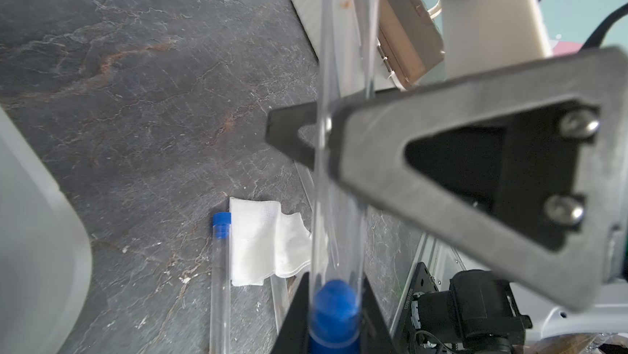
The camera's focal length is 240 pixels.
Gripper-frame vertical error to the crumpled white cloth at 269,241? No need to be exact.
10 cm down
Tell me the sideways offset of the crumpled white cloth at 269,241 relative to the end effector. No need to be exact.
6 cm to the left
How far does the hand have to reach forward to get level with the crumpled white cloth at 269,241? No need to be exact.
11 cm
